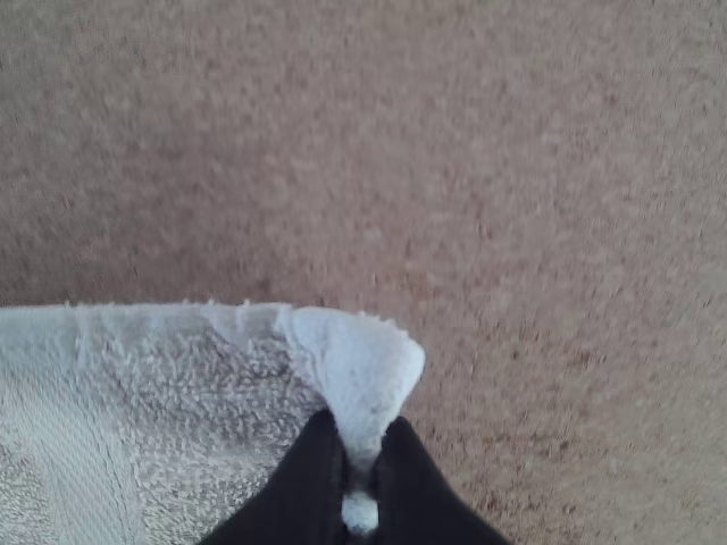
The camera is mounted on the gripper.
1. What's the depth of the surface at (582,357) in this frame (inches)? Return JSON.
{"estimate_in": 4.4}
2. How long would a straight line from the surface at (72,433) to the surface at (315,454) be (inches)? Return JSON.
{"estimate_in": 2.4}
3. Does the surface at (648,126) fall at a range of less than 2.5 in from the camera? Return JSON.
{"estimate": false}
